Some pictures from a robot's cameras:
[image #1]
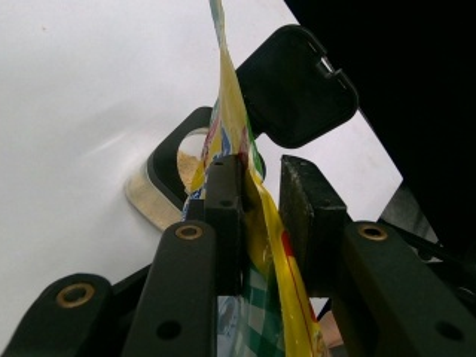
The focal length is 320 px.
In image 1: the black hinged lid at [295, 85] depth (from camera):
21.3 centimetres
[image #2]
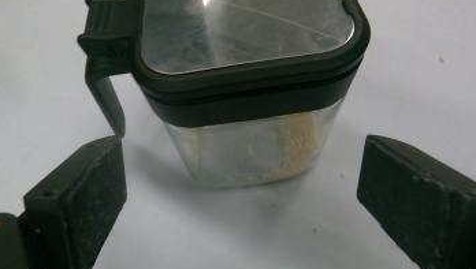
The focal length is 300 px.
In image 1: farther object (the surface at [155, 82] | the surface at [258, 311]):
the surface at [155, 82]
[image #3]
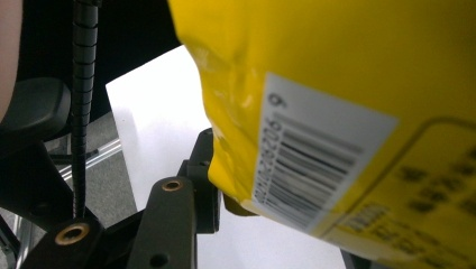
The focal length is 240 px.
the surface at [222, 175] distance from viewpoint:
8.0 centimetres
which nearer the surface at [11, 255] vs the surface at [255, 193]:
the surface at [255, 193]
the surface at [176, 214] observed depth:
6.9 centimetres
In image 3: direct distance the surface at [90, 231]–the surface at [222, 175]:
4.0 centimetres
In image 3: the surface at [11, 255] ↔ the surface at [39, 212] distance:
98.5 centimetres
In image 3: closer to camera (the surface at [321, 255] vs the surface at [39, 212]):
the surface at [321, 255]
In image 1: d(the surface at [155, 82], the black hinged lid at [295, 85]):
15.6 centimetres
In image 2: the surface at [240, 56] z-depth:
8.8 centimetres
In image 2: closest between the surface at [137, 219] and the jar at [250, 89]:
the jar at [250, 89]
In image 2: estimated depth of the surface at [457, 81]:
18.3 centimetres
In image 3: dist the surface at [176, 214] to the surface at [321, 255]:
14.6 centimetres
